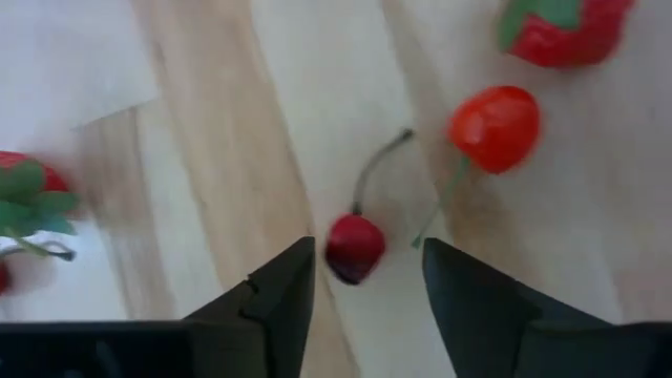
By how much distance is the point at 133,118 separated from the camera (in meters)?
0.130

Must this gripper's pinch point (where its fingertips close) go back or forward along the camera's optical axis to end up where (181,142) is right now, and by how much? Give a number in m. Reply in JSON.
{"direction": "forward", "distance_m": 0.019}

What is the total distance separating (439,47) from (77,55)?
0.451ft

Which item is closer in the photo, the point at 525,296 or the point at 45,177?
the point at 525,296

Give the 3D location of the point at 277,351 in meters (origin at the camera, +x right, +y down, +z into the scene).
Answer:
(-0.011, 0.030, 0.063)

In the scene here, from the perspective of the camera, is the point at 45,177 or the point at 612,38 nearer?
the point at 612,38

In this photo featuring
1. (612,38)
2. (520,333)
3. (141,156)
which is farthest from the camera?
(141,156)

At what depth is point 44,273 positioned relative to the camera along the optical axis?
14.1 centimetres

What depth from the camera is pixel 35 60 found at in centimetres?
13.5

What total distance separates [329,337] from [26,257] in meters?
0.131

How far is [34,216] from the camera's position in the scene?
11.8 cm

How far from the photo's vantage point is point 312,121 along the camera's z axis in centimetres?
12.1

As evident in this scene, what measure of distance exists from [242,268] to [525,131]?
0.106 m

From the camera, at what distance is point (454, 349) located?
8.4 centimetres

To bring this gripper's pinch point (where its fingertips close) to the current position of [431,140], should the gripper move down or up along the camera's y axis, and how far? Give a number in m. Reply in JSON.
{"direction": "up", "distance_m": 0.037}

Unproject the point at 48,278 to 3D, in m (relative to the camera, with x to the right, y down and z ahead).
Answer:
(-0.122, 0.036, 0.141)

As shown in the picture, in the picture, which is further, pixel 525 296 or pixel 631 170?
pixel 631 170

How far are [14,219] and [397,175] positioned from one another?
0.429 ft

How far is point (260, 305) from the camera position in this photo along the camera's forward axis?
6.3 cm

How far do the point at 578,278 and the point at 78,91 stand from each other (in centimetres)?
19.7

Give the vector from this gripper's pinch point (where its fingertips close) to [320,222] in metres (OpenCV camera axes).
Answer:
(-0.017, -0.008, 0.013)

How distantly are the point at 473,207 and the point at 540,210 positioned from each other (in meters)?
0.022

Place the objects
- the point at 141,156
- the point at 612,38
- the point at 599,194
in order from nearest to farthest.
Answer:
the point at 612,38 < the point at 599,194 < the point at 141,156

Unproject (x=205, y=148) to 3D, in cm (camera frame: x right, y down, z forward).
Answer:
(-5.0, -1.6, 12.7)

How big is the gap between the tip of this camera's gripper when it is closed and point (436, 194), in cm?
3.0

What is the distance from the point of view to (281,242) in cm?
12.6

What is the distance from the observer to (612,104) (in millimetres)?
107
